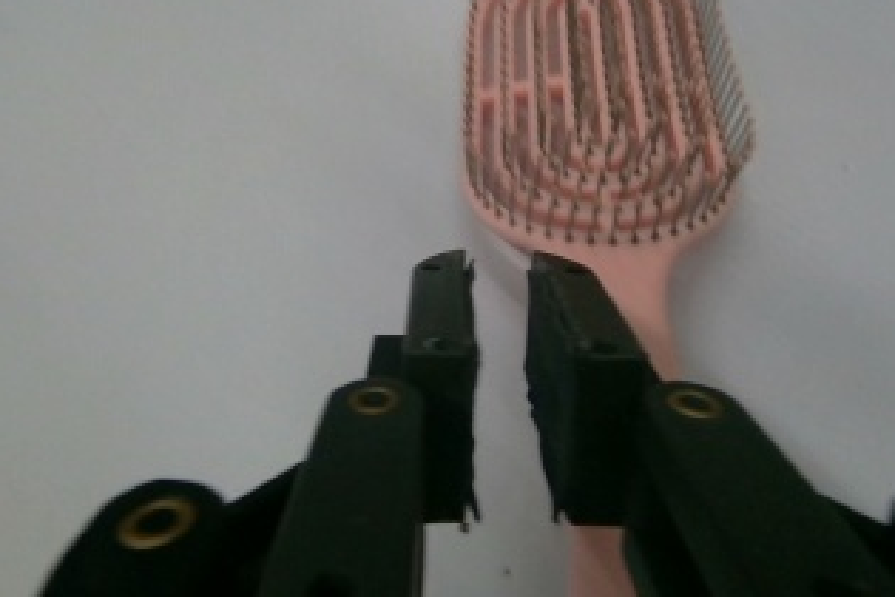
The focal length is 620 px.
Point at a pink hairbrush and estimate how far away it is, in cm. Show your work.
Location: (606, 120)
Edges: (467, 147), (751, 147)
Apparent size = 751 - 467 = 284 px
Physical size ≈ 7.8 cm
Depth = focal length × physical size / apparent size = 620 × 7.8 / 284 = 17.0 cm
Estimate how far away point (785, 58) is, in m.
0.183
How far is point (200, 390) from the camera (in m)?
0.153
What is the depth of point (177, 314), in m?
0.164
